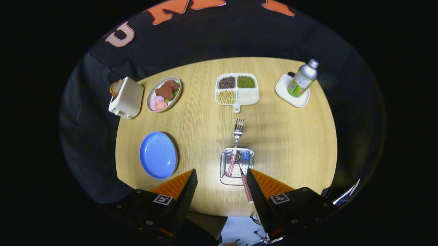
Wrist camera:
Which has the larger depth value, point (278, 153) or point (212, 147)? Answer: Point (212, 147) is further.
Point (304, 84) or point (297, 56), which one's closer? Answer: point (304, 84)
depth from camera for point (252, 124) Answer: That's 337 millimeters.
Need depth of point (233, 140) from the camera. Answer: Maybe 335 millimeters.
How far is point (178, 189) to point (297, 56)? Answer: It comes to 749 millimeters.
